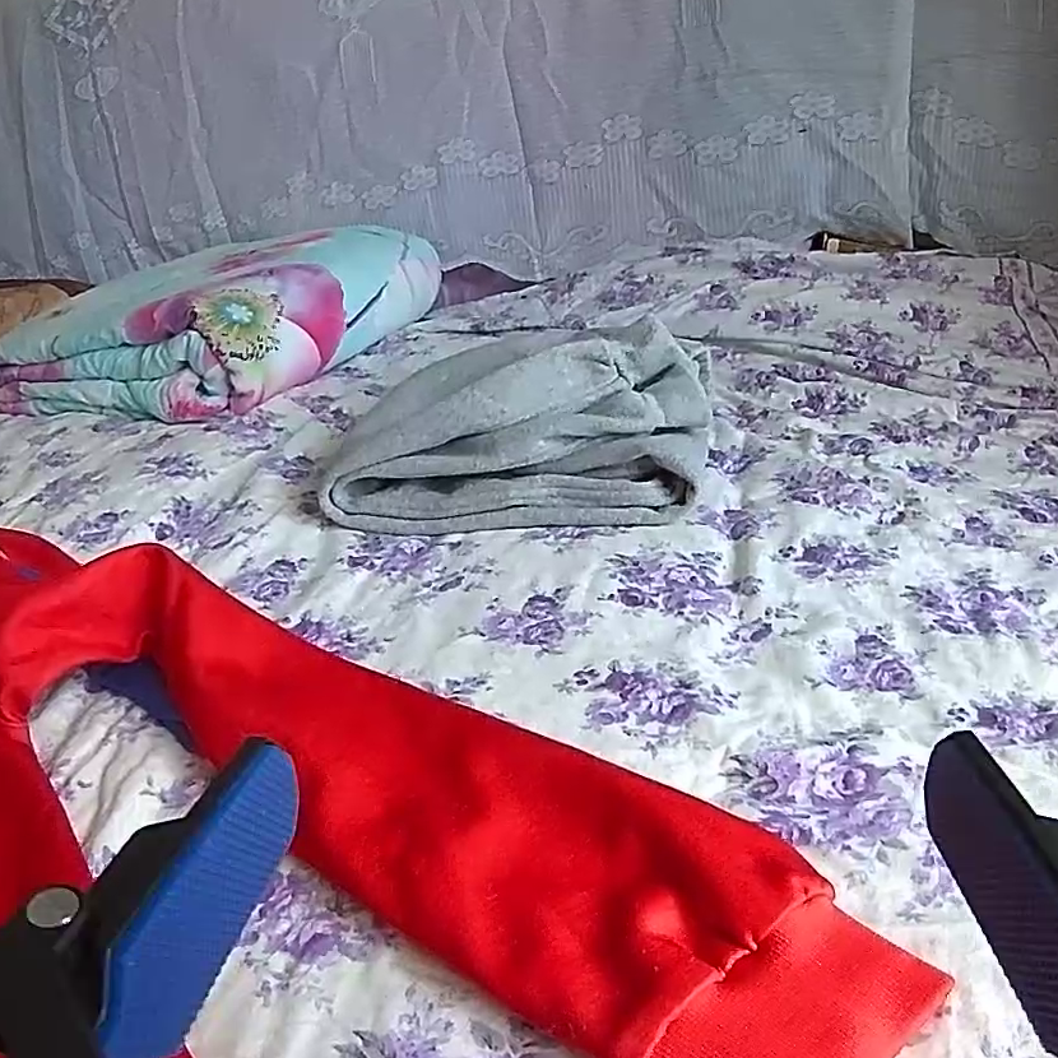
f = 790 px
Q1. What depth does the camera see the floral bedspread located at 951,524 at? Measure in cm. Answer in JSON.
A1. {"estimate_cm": 46.8}

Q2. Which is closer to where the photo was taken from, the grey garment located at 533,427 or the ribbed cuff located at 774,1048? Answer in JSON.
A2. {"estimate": "ribbed cuff"}

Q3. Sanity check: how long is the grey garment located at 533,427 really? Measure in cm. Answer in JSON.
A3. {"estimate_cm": 23.4}

